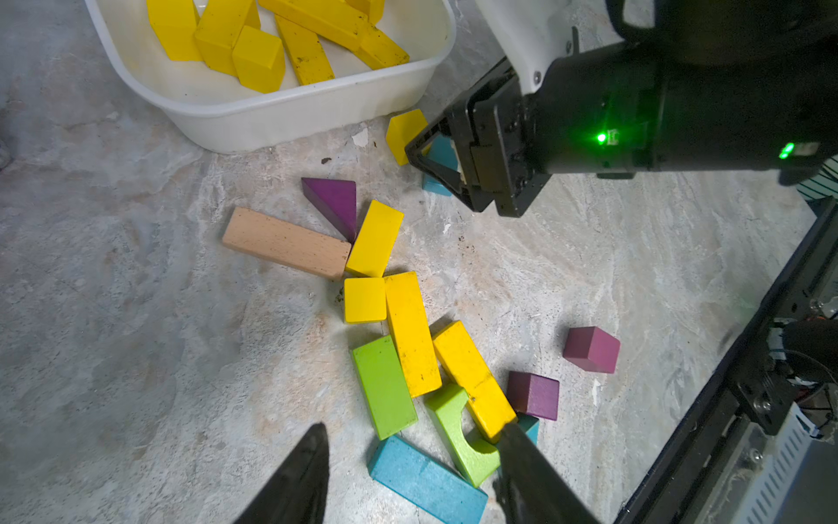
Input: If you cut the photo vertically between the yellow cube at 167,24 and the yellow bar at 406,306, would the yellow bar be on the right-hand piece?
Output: yes
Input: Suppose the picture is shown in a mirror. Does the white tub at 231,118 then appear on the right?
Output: yes
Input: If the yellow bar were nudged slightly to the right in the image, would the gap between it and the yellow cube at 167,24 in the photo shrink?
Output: no
